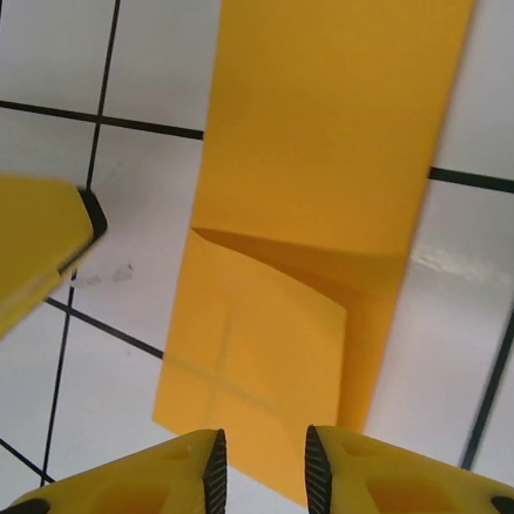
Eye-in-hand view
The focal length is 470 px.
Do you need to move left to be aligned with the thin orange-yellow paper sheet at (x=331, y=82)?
No.
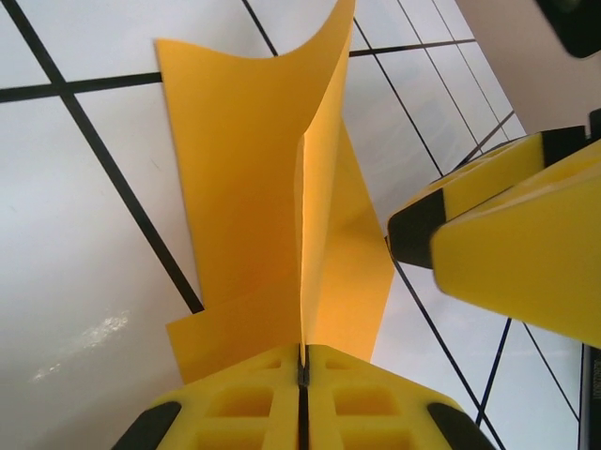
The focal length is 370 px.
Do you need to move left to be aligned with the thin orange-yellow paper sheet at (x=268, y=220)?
Yes.
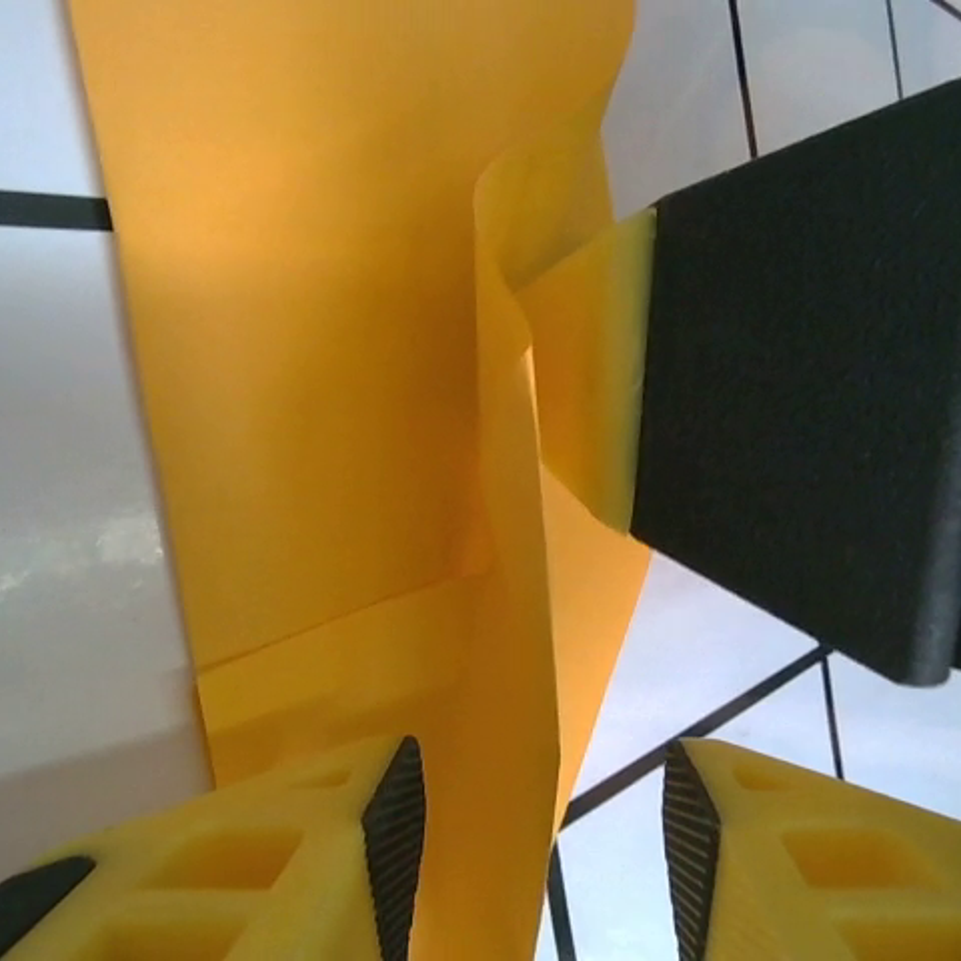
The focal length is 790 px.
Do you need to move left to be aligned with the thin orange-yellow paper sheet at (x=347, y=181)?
Yes.
